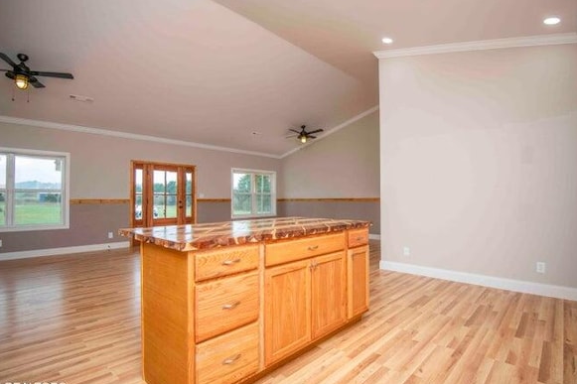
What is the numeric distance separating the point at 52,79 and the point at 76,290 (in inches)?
122

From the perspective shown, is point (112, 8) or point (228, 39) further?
point (228, 39)

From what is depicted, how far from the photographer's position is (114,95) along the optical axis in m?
5.30

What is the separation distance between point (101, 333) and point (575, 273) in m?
4.59

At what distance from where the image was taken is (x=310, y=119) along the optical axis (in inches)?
308

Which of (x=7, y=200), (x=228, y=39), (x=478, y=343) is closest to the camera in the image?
(x=478, y=343)

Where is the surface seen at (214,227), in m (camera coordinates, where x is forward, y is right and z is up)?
(2.12, -0.50, -0.24)

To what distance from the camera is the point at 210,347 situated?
154 cm

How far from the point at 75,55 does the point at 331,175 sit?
20.7 ft

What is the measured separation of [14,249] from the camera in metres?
5.49

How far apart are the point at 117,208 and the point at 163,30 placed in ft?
13.3

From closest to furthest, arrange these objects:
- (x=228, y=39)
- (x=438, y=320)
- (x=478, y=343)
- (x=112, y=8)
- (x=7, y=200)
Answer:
(x=478, y=343) → (x=438, y=320) → (x=112, y=8) → (x=228, y=39) → (x=7, y=200)

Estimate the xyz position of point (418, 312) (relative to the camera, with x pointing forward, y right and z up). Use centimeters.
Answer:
(293, 123, -114)

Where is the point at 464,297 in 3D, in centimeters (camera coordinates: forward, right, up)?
(335, 190, -114)

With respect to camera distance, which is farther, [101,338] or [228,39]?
[228,39]

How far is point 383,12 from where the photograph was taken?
11.0 ft

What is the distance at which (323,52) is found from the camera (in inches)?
184

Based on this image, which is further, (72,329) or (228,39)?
(228,39)

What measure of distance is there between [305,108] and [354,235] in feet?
16.9

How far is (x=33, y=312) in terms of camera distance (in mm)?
3034

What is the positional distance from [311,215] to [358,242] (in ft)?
22.4

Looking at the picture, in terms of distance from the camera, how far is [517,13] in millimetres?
3096

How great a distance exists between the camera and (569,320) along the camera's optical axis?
2.72m
